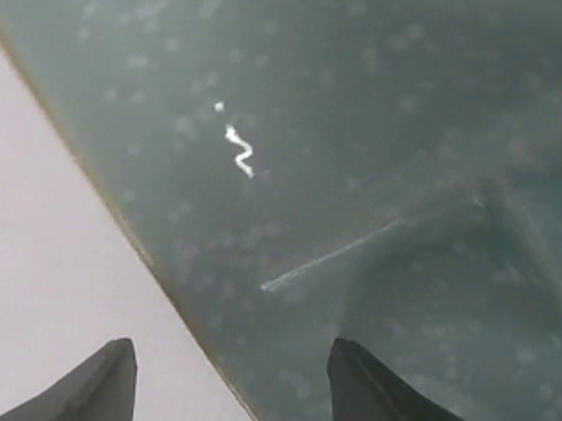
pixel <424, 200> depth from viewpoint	5.4in
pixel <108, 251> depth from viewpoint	7.4in
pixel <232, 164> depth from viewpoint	6.1in
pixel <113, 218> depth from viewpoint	7.2in
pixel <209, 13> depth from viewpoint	5.7in
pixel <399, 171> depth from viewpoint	5.4in
